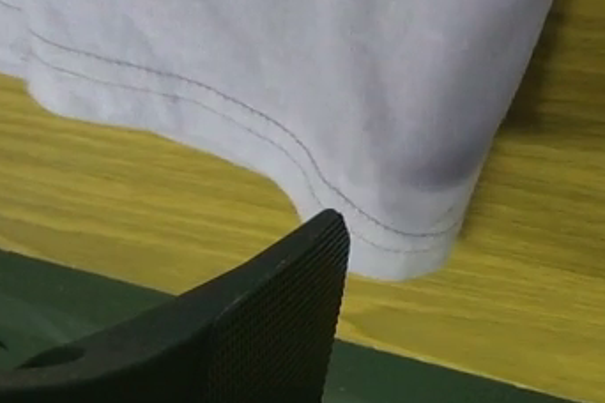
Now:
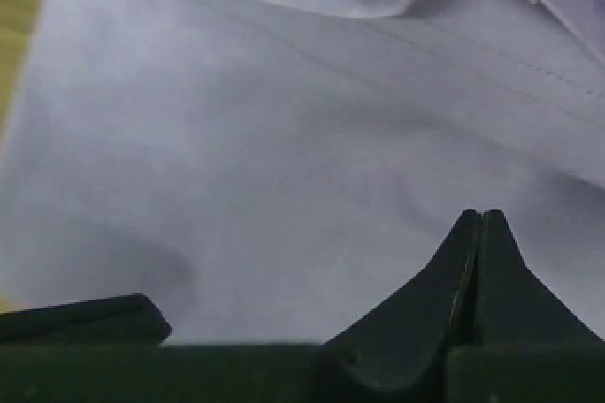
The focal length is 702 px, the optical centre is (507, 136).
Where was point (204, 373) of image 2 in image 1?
on the gripper
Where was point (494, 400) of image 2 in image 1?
on the gripper
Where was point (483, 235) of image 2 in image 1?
on the gripper
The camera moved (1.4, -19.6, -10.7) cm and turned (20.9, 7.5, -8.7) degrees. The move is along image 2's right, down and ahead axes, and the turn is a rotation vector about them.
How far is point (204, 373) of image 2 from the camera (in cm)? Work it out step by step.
Match in image 1: it moves with the camera, so can't triangulate
Depth by eye ~ 3.4 cm
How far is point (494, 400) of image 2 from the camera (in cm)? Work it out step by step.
Match in image 1: it moves with the camera, so can't triangulate
Depth by eye ~ 3.2 cm
